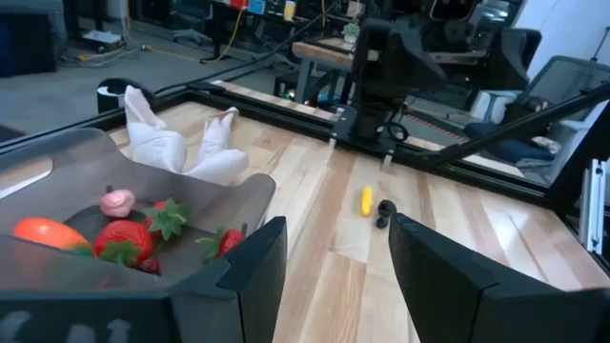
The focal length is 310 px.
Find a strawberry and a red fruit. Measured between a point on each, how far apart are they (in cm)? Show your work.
Strawberry: pixel (166, 219), depth ~ 28.4 cm
Red fruit: pixel (124, 243), depth ~ 23.9 cm
Gap in the image plane ~ 1.7 cm
Depth gap = 28.4 - 23.9 = 4.5 cm
Total distance = sqrt(gap in the image plane**2 + depth gap**2) = sqrt(1.7**2 + 4.5**2) = 4.8 cm
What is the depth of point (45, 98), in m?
2.268
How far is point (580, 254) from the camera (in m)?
0.438
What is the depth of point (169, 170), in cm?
30.6
